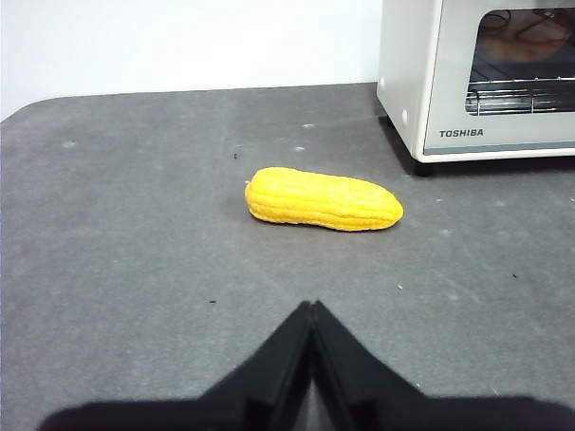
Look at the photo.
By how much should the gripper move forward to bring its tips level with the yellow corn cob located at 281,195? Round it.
24 cm.

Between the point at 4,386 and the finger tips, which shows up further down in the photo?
The point at 4,386.

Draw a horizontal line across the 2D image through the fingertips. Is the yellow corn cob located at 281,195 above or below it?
Above.

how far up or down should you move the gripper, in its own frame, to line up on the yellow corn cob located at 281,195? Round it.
3 cm down.

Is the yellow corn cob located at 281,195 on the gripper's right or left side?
Left.

